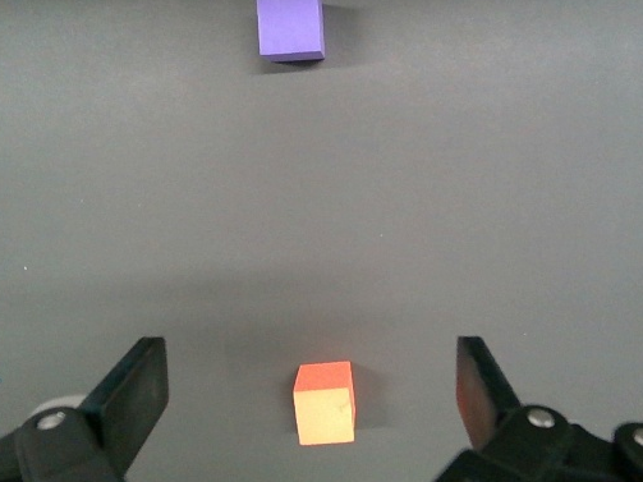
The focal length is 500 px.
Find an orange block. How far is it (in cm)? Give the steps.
Position in the image: (324, 403)
Opposite edges: (294, 406), (354, 401)
Size in the image = sqrt((354 - 294)**2 + (406 - 401)**2) = 60 px
Physical size ~ 6.5 cm
Distance from the camera = focal length * physical size / size in the image = 500 * 6.5 / 60 = 54.2 cm
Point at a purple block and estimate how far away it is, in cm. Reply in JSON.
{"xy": [290, 24], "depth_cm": 48.8}
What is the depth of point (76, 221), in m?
0.582
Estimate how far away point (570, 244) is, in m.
0.553
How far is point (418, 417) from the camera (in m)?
0.586
